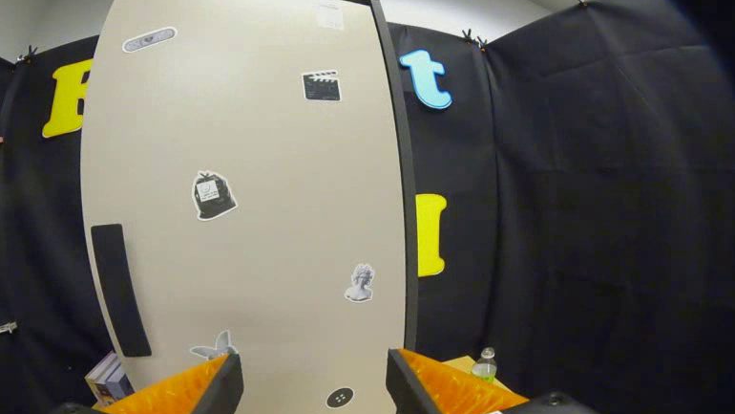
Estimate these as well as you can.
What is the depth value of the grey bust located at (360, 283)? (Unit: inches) 13.4 inches
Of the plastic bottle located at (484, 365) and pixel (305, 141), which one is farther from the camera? the plastic bottle located at (484, 365)
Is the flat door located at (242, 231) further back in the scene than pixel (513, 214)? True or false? false
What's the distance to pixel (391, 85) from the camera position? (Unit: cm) 37.4 centimeters
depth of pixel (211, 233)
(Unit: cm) 25.9 centimeters
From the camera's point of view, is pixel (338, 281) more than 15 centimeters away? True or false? true
